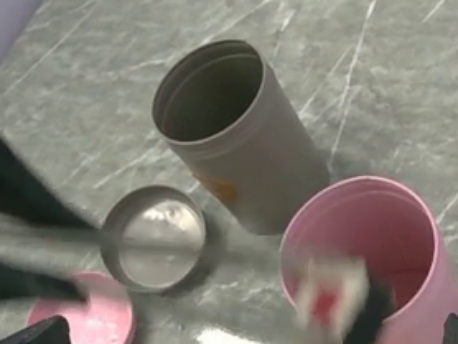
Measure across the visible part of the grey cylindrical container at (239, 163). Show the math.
Real size ≈ 10.0 cm
Edges: (194, 176), (287, 99)
Size in pixels = √((287 - 194)² + (176 - 99)²) = 121 px
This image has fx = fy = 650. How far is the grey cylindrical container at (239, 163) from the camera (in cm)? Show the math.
Distance = focal length × real size / size in pixels = 650 × 10.0 / 121 = 53.7 cm
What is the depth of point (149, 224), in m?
0.667
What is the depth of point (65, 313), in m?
0.672
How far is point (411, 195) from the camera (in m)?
0.406
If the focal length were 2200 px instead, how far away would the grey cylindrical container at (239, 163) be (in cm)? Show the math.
Distance = focal length × real size / size in pixels = 2200 × 10.0 / 121 = 181.8 cm
